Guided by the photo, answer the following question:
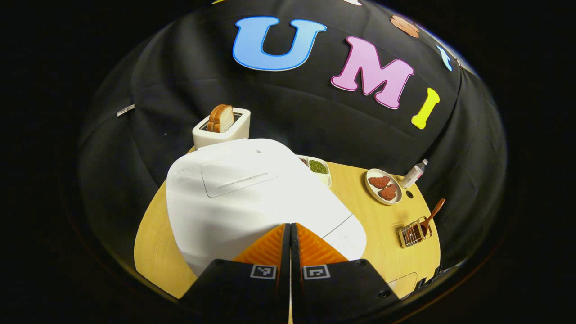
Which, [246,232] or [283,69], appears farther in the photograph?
[283,69]

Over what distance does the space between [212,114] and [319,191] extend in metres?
0.32

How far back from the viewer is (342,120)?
552mm

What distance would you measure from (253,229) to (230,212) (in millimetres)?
35

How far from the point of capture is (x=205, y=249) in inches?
4.17

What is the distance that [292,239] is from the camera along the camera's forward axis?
0.358ft

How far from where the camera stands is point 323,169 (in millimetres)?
553

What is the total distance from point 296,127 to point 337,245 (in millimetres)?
528

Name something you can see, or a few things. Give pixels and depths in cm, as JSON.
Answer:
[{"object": "worktop", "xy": [382, 225], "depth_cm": 37.6}, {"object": "white rice cooker", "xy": [243, 193], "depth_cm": 17.1}]

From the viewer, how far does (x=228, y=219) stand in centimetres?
14.1

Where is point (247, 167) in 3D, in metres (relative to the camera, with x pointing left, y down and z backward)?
(0.061, 0.004, -0.208)

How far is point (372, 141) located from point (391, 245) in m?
0.54

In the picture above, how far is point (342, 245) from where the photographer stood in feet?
0.43

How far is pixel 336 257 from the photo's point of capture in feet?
0.26

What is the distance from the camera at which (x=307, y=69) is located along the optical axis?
1.322ft

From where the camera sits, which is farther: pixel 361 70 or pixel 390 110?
pixel 390 110

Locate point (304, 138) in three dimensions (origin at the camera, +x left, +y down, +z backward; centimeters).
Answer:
(-7.0, -13.0, -61.7)
